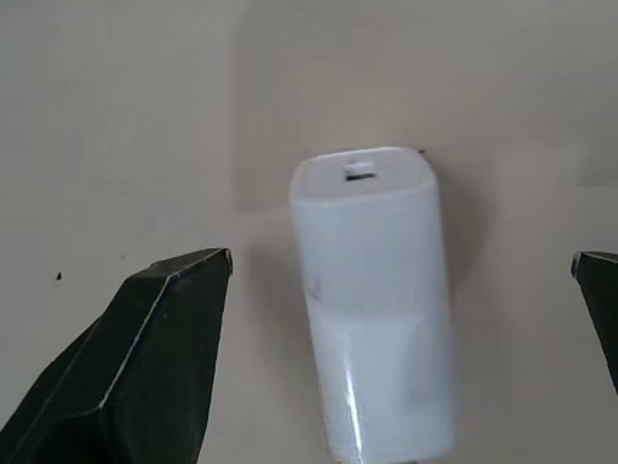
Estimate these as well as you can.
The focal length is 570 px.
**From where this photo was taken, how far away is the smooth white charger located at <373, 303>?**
~9.9 cm.

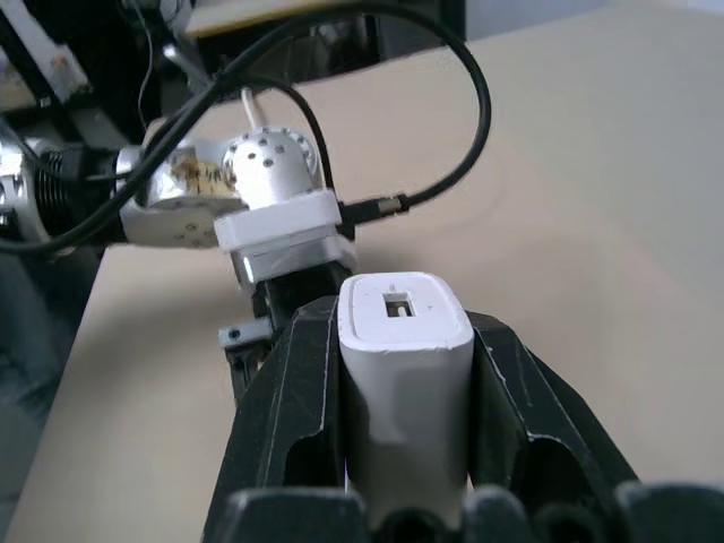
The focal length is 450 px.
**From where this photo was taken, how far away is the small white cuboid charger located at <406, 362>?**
~6.6 cm.

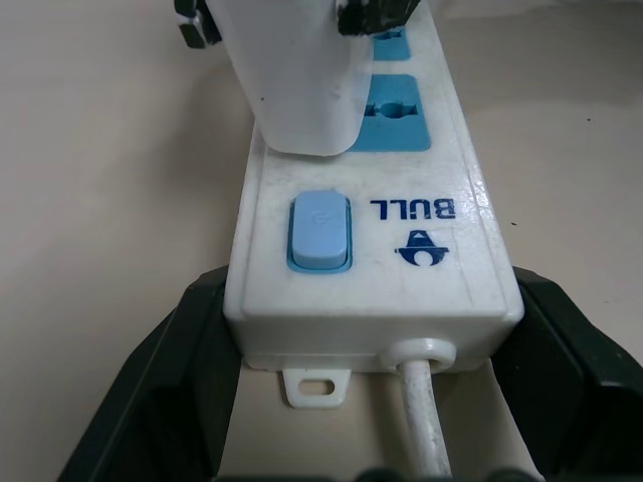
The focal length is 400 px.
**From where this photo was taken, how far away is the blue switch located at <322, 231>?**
~8.1 cm.

